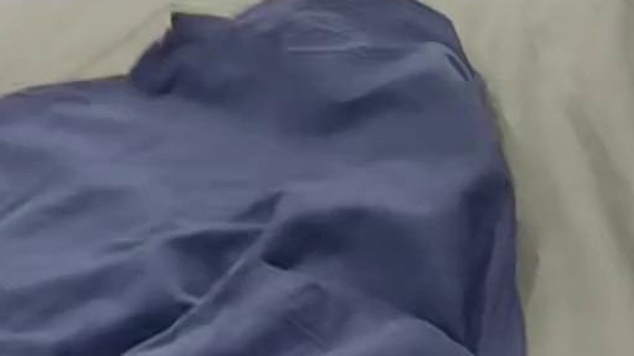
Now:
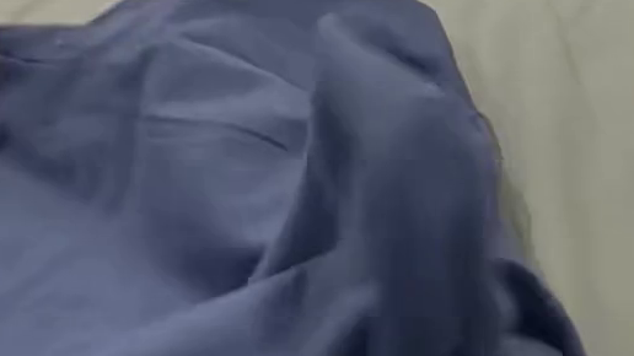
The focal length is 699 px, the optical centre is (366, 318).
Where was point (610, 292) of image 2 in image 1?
[550, 145]
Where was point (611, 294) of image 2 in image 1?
[551, 145]
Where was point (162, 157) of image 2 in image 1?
[310, 79]
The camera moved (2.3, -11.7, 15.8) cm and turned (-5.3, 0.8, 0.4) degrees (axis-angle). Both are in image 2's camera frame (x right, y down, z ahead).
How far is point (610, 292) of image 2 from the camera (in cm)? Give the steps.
In image 1: (550, 145)
Lens distortion: too large to triangulate
Depth ≈ 18.7 cm
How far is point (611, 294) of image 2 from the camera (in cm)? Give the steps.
In image 1: (551, 145)
Lens distortion: too large to triangulate
Depth ≈ 18.7 cm
